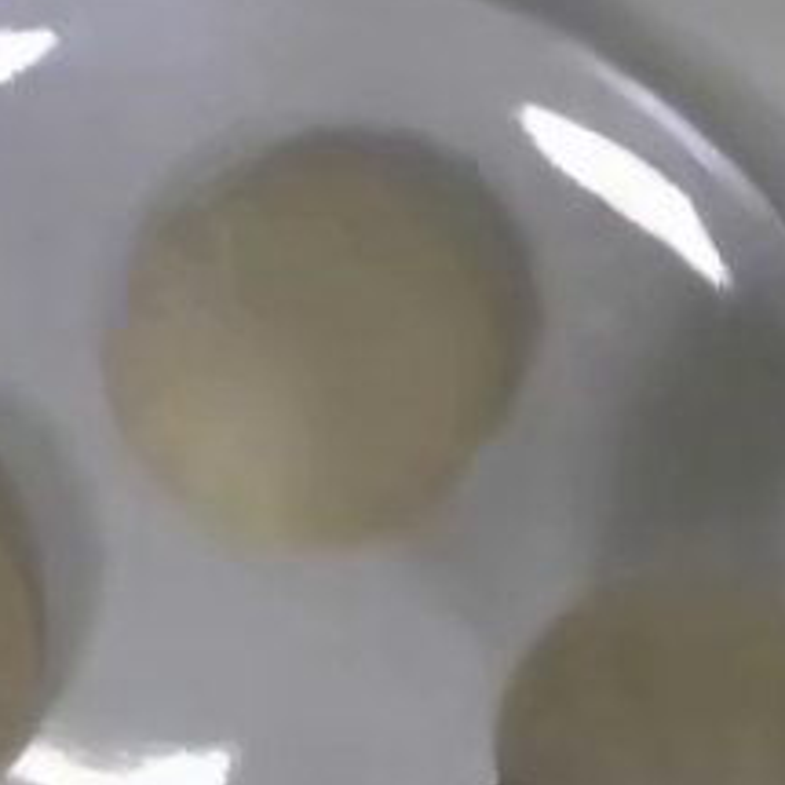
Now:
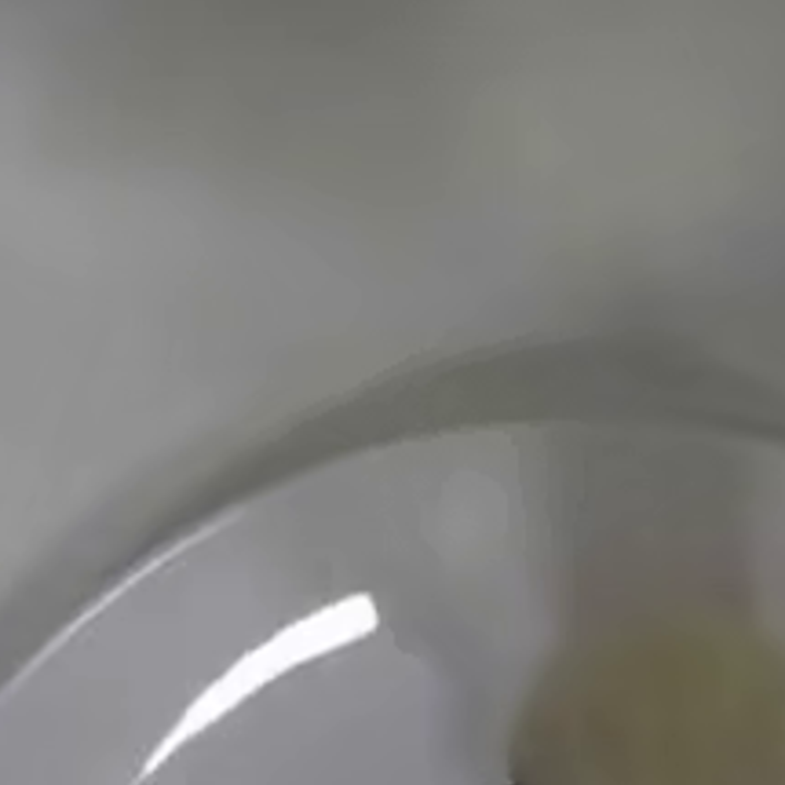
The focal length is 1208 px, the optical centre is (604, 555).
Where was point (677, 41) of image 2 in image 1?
out of view
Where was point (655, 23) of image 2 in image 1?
out of view
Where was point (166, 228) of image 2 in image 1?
out of view
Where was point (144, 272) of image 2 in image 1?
out of view
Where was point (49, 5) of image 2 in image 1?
out of view
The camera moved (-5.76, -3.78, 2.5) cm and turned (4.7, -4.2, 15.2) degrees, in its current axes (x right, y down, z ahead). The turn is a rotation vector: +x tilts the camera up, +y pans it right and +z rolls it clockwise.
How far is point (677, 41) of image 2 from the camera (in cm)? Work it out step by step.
In image 1: out of view, so can't triangulate
Depth ≈ 29.1 cm
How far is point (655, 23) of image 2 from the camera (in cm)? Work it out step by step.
In image 1: out of view, so can't triangulate
Depth ≈ 29.1 cm
